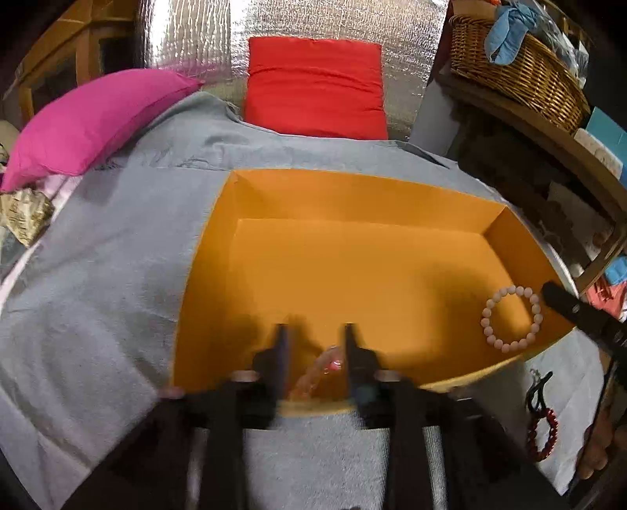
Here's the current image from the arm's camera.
Prompt: What's the distance to the point at (240, 229) from the camera position (cm)? Just the number.
Response: 24.1

Prompt: What's the distance to the point at (189, 356) from the camera position (cm)? Just the number.
Response: 11.3

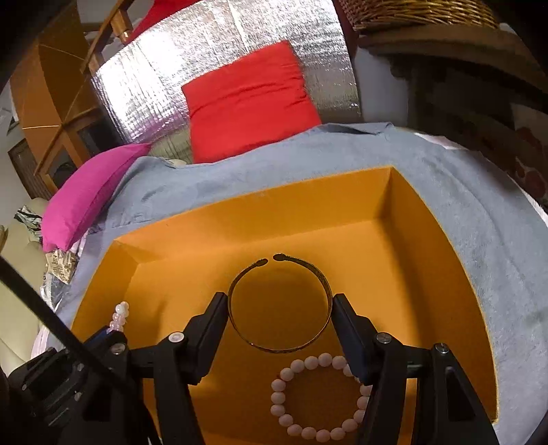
Prompt: What's the distance to the point at (240, 149) from the camera position (cm)? Just the number.
Response: 52.7

Prompt: What's the distance to the point at (186, 337) from the camera position (cm)? Just the number.
Response: 7.5

